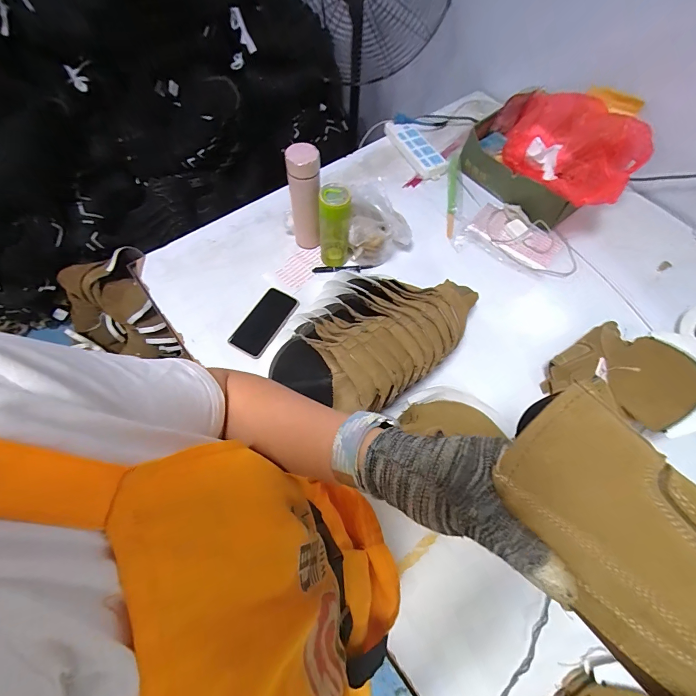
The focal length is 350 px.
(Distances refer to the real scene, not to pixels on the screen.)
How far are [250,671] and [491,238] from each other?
3.136 ft

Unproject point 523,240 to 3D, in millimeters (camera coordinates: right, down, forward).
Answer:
(451, -278, 907)

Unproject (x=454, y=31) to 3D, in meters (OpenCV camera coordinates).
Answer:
(0.351, -1.045, 1.162)

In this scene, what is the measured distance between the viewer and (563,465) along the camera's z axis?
0.188 m

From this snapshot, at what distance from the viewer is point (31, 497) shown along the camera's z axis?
153mm

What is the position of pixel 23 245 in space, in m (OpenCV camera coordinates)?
(-1.231, -0.388, 1.338)

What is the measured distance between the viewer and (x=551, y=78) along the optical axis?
1.434 metres

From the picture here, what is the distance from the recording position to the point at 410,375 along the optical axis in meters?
0.602

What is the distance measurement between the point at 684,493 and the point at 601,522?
0.126ft

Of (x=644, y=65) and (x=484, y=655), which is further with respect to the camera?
(x=644, y=65)

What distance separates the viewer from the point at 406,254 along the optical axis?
882 millimetres

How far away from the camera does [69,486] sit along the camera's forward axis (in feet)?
0.535

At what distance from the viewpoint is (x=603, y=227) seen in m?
0.963

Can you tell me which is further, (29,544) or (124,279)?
(124,279)

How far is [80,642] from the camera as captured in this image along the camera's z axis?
0.142 metres

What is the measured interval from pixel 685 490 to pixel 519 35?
1.695 m

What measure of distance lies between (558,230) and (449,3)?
0.784 metres

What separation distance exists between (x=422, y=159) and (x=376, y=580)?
3.367ft

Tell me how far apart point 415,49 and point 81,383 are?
56.77 inches

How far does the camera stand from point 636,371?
651mm

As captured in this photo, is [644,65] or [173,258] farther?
[644,65]

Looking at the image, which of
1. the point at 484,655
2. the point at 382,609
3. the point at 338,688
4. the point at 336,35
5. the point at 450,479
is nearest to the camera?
the point at 450,479

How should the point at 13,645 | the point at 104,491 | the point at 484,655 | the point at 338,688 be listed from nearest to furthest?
the point at 13,645 < the point at 104,491 < the point at 338,688 < the point at 484,655
